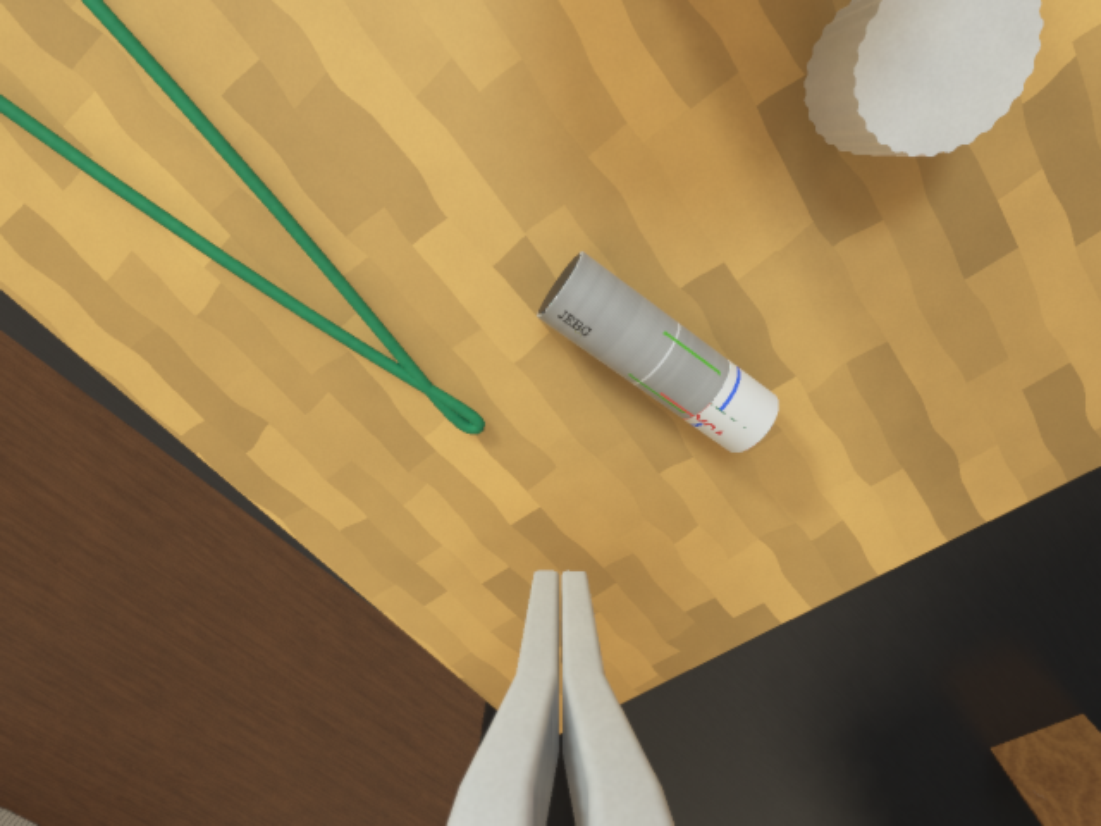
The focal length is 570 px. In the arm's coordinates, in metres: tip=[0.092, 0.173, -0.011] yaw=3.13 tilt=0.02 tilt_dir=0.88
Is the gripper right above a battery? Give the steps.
Battery: pixel (658, 355)
Going straight down, the gripper lands at: (562, 451)
Offset right in the picture ≈ 0.025 m
Offset up in the picture ≈ 0.040 m
Picture right, in the arm's axes = (cos(yaw), sin(yaw)) = (cos(3.13), sin(3.13)) = (-1.000, 0.012)
Picture up, in the arm's axes = (-sin(yaw), cos(yaw)) = (-0.012, -1.000)
Move = offset right × picture right + offset up × picture up = 0.025 × (-1.000, 0.012) + 0.040 × (-0.012, -1.000) = (-0.025, -0.040) m
Target = tip + move = (0.092, 0.173) + (-0.025, -0.040) = (0.067, 0.133) m
Distance to move = √((-0.025)² + (-0.040)²) = 0.047 m
Lined up (within 0.02 m)? 0.047 ≥ 0.02, so no
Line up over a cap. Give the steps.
Cap: pixel (919, 73)
Going straight down, the gripper lands at: (562, 451)
Offset right in the picture ≈ 0.073 m
Offset up in the picture ≈ 0.103 m
Picture right, in the arm's axes = (cos(yaw), sin(yaw)) = (cos(3.13), sin(3.13)) = (-1.000, 0.012)
Picture up, in the arm's axes = (-sin(yaw), cos(yaw)) = (-0.012, -1.000)
Move = offset right × picture right + offset up × picture up = 0.073 × (-1.000, 0.012) + 0.103 × (-0.012, -1.000) = (-0.074, -0.102) m
Target = tip + move = (0.092, 0.173) + (-0.074, -0.102) = (0.018, 0.071) m
Distance to move = √((-0.074)² + (-0.102)²) = 0.126 m
Already lined up (within 0.02 m)? 0.126 ≥ 0.02, so no
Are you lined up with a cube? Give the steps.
Cube: pixel (1057, 771)
Going straight down, the gripper lands at: (562, 451)
Offset right in the picture ≈ 0.195 m
Offset up in the picture ≈ -0.135 m
Picture right, in the arm's axes = (cos(yaw), sin(yaw)) = (cos(3.13), sin(3.13)) = (-1.000, 0.012)
Picture up, in the arm's axes = (-sin(yaw), cos(yaw)) = (-0.012, -1.000)
Move = offset right × picture right + offset up × picture up = 0.195 × (-1.000, 0.012) + (-0.135) × (-0.012, -1.000) = (-0.193, 0.137) m
Target = tip + move = (0.092, 0.173) + (-0.193, 0.137) = (-0.101, 0.310) m
Distance to move = √((-0.193)² + 0.137²) = 0.237 m
Lined up (within 0.02 m)? 0.237 ≥ 0.02, so no
